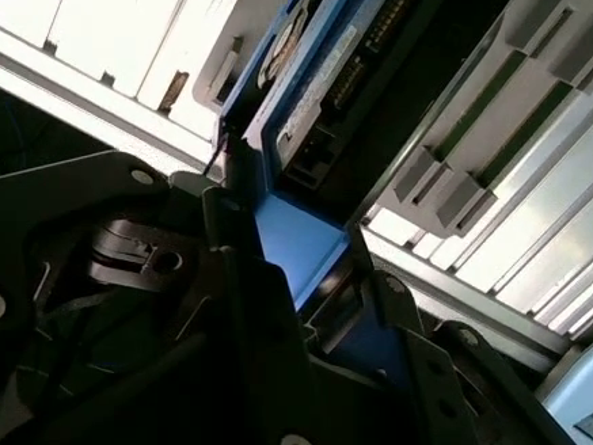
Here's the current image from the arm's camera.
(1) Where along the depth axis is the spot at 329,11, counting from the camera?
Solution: 13.8 centimeters.
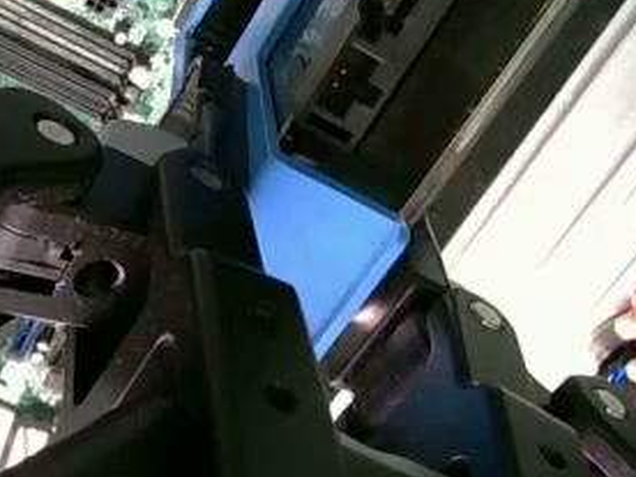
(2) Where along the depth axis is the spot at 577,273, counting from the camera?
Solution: 49.5 centimeters.
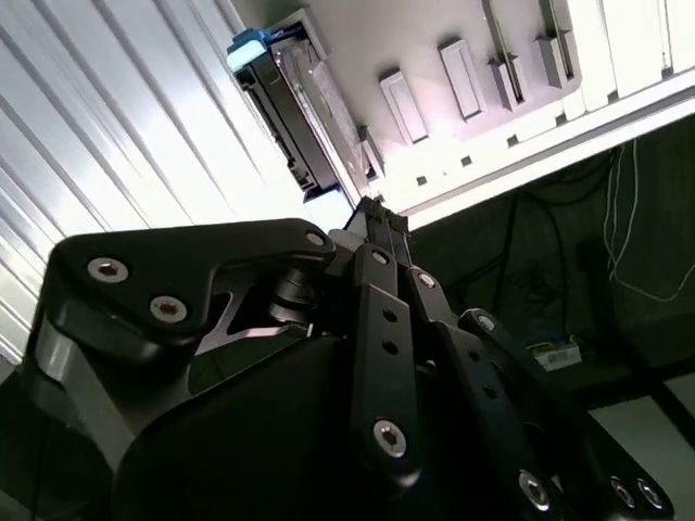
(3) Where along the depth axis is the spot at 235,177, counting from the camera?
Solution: 37.0 centimeters.
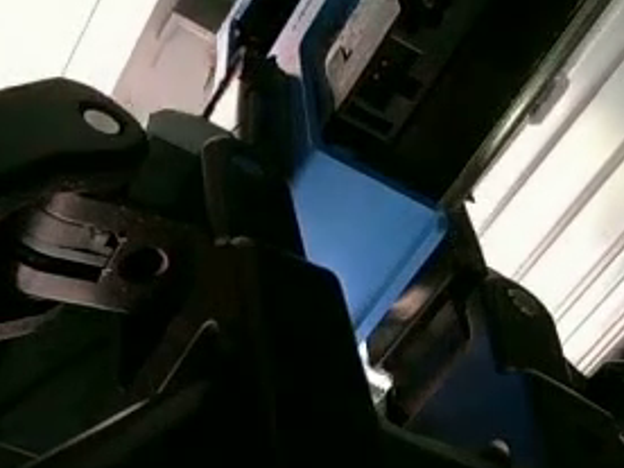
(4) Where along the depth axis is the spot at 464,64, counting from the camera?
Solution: 12.9 centimeters.
